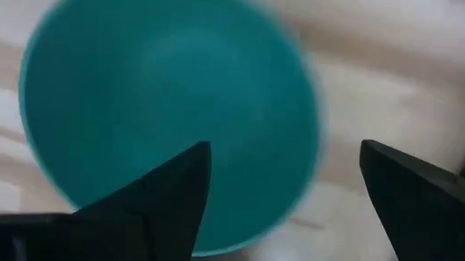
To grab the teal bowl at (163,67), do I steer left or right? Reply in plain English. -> The lateral correction needed for the teal bowl at (163,67) is to the left.
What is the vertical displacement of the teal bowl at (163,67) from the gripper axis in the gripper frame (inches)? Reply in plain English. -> Looking through the wrist camera, the vertical separation between the gripper's forward line and the teal bowl at (163,67) is 0.3 inches up.
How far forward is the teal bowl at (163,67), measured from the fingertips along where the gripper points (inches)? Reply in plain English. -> To be level with the teal bowl at (163,67), the gripper must still advance 3.9 inches.
